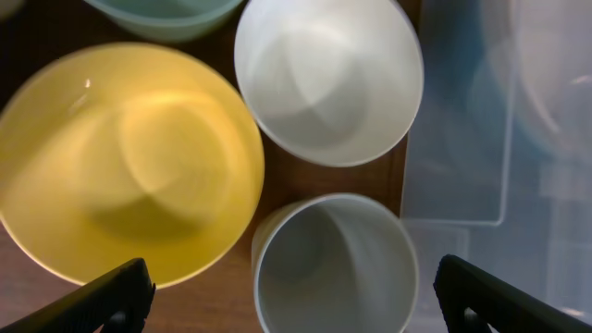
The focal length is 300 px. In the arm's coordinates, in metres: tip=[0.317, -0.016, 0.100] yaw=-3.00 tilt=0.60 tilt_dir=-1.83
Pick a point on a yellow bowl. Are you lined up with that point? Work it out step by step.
Yellow bowl: at (132, 149)
Going straight down, the gripper lands at: (253, 231)
Offset right in the picture: about -0.076 m
Offset up in the picture: about 0.051 m
Picture right, in the arm's axes = (cos(yaw), sin(yaw)) = (cos(-3.00), sin(-3.00)) = (-0.990, -0.141)
Picture up, in the arm's axes = (-sin(yaw), cos(yaw)) = (0.141, -0.990)
Move = offset right * picture right + offset up * picture up = -0.076 * (-0.990, -0.141) + 0.051 * (0.141, -0.990) = (0.082, -0.040) m
Goal = tip + move = (0.317, -0.016) + (0.082, -0.040) = (0.399, -0.056) m
Length of the move = sqrt(0.082^2 + (-0.040)^2) = 0.091 m
Lined up (within 0.02 m)? 0.091 >= 0.02, so no
